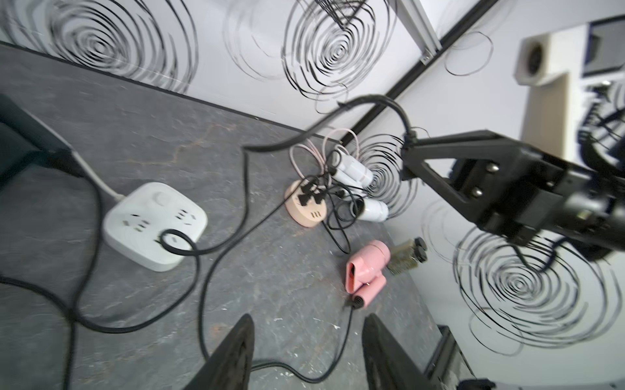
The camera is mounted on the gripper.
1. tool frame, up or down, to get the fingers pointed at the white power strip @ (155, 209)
down
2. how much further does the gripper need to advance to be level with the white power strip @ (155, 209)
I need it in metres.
0.195
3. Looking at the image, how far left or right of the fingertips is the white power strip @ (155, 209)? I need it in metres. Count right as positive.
-0.209
